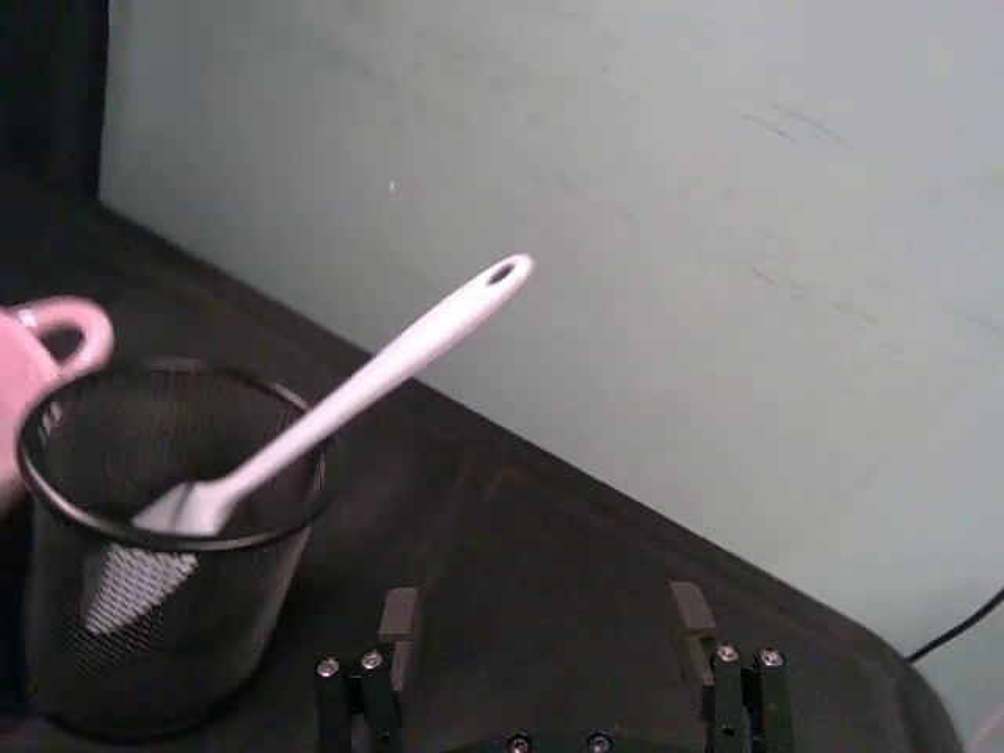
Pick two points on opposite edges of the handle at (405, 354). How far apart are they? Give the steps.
True size ≈ 14.1 cm
Endpoints: (220, 493), (533, 259)
Size in the image = sqrt((533 - 220)^2 + (493 - 259)^2) = 391 px
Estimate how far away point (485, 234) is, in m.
0.737
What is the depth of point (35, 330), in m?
0.260
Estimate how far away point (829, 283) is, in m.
0.645
